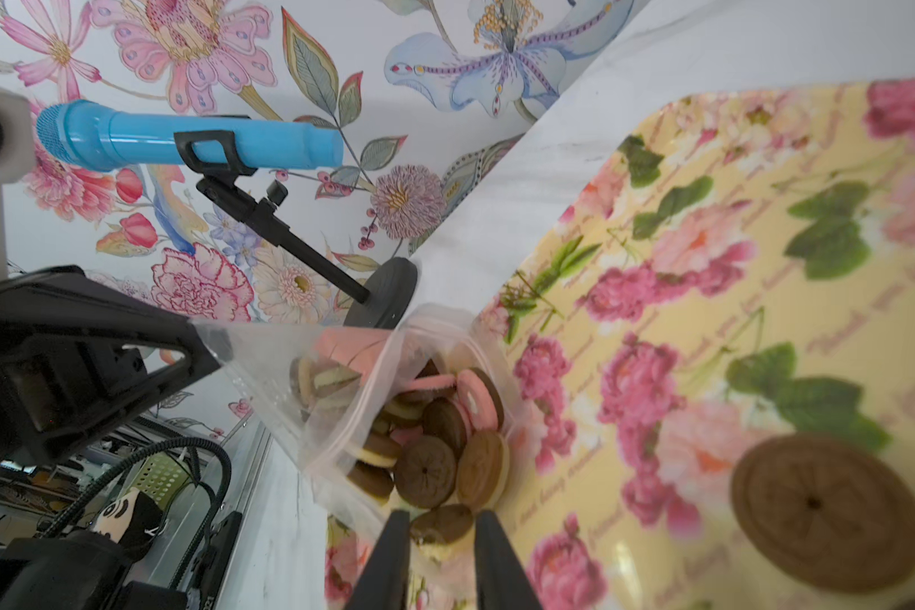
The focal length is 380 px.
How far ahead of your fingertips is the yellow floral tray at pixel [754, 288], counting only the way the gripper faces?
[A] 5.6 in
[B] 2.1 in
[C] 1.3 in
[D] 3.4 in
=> B
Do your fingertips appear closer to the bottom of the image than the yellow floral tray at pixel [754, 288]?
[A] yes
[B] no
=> A
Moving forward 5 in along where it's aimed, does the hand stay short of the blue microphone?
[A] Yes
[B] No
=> A
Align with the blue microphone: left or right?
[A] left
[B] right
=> A
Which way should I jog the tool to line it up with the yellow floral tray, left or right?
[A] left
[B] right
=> B
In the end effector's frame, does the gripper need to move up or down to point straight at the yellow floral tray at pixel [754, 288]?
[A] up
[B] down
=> A
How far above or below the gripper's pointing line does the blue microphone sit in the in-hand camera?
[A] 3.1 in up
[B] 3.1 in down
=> A
